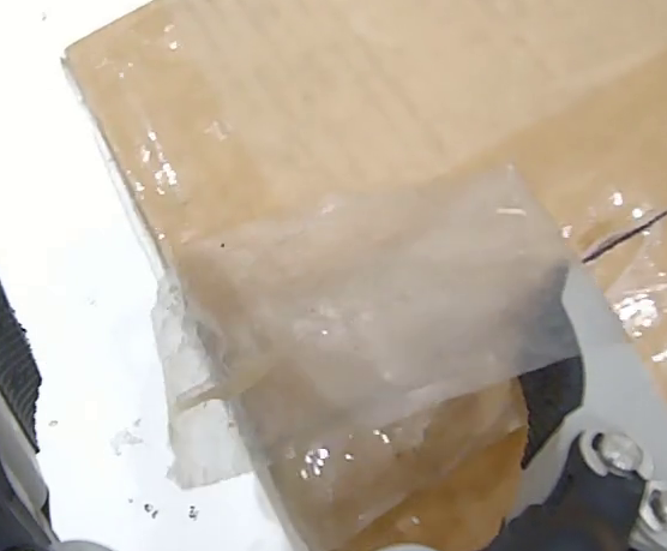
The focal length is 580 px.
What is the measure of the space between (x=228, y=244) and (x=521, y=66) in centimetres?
8.6

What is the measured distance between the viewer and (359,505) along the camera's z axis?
4.97 inches

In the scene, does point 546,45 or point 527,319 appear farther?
point 546,45

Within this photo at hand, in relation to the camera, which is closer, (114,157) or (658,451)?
(658,451)

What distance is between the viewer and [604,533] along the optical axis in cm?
8.0

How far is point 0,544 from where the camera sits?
0.063 meters

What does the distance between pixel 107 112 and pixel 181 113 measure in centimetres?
2.0

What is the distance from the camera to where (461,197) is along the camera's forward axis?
0.135 meters

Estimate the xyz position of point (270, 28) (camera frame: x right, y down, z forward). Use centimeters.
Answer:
(-1.6, -6.6, 14.9)

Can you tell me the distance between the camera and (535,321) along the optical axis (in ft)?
0.376

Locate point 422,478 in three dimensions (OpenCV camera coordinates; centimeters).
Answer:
(1.8, 4.2, 12.8)

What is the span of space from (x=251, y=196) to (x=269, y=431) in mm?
55

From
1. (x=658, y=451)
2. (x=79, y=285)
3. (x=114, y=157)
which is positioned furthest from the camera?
(x=79, y=285)

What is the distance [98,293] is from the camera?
0.296 m

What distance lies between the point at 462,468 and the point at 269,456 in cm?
4.2

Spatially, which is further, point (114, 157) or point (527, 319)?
point (114, 157)

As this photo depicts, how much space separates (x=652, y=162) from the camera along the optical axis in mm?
143

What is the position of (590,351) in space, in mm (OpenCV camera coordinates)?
(43, 12, 105)

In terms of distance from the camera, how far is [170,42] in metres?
0.147

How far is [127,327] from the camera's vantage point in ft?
0.962

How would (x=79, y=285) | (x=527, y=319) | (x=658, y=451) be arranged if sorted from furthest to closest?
(x=79, y=285) > (x=527, y=319) > (x=658, y=451)

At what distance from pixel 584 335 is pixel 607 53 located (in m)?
0.081

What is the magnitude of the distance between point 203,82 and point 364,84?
0.137 ft
